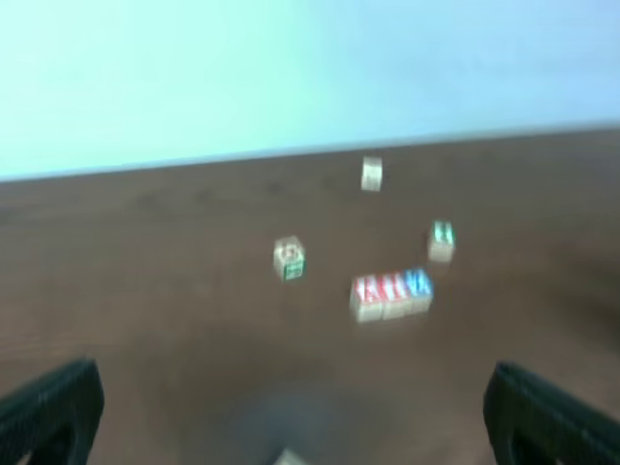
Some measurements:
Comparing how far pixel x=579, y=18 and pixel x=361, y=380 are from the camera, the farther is pixel x=579, y=18.
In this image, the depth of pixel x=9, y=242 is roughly 536 mm.
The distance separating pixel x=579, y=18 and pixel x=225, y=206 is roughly 726 mm.
